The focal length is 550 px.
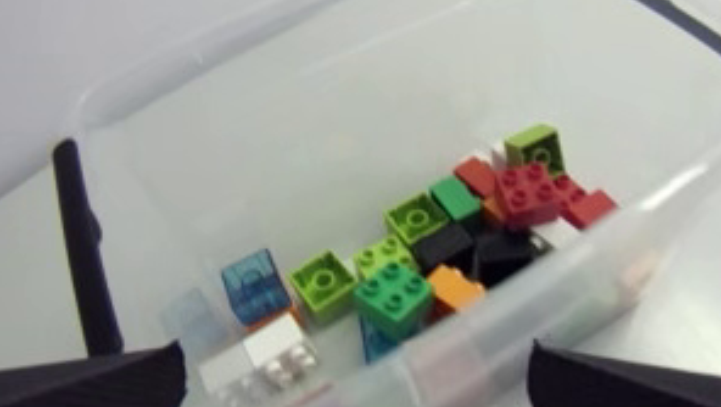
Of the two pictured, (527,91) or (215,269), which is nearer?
(215,269)

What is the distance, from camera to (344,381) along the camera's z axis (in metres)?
0.12

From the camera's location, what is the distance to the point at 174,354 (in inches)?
4.04

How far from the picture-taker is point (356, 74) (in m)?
0.28

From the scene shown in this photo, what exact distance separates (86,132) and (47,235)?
0.26 m

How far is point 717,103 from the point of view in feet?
0.74

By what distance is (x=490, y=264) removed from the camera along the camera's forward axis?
0.30 meters

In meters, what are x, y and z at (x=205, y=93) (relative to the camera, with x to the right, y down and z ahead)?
(-0.073, -0.052, 0.251)

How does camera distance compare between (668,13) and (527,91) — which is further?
(527,91)

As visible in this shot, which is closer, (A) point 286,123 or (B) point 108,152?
(B) point 108,152

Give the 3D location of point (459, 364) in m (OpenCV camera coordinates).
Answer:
(0.024, 0.039, 0.130)

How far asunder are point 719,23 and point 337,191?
0.23 metres

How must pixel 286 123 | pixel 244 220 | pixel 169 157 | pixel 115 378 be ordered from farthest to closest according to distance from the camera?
pixel 244 220, pixel 286 123, pixel 169 157, pixel 115 378

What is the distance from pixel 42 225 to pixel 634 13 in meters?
0.48

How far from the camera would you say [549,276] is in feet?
0.44

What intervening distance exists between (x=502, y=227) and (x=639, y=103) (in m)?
0.11

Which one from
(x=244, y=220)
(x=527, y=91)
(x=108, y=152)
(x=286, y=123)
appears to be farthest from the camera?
(x=527, y=91)

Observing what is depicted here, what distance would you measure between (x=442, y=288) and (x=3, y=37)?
0.42 meters

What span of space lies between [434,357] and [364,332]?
0.19 meters

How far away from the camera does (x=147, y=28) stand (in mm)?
478

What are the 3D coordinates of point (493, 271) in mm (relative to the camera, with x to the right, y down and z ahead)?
(76, 39, 307)

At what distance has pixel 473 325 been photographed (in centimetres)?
12.9

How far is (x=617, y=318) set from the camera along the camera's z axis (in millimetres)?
302
